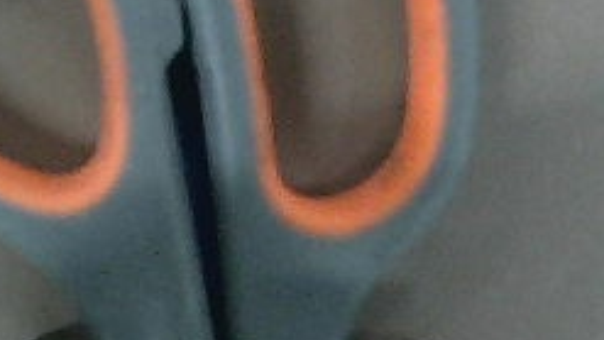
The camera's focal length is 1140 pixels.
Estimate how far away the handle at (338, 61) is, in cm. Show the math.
Actual size: about 3.4 cm
Edge pixels: (203, 87), (472, 36)
Size in pixels = sqrt((472 - 203)^2 + (87 - 36)^2) = 274 px
Depth = focal length * actual size / size in pixels = 1140 * 3.4 / 274 = 14.1 cm
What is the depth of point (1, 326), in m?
0.149
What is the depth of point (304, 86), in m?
0.145
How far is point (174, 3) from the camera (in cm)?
13.7
